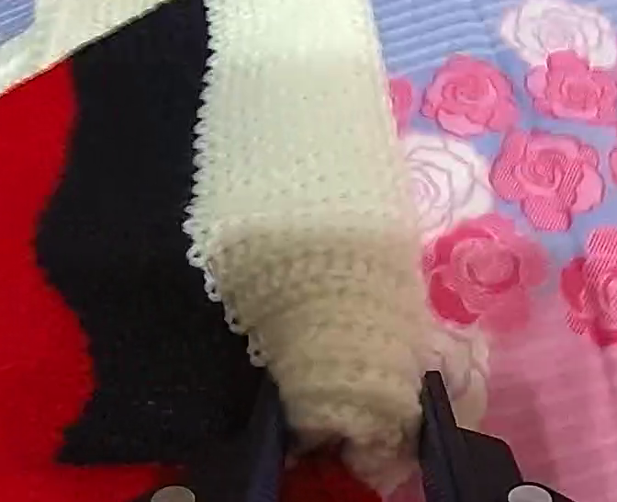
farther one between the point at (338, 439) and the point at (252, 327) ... The point at (252, 327)
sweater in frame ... Yes
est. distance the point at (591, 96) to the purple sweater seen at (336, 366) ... Purple sweater not found
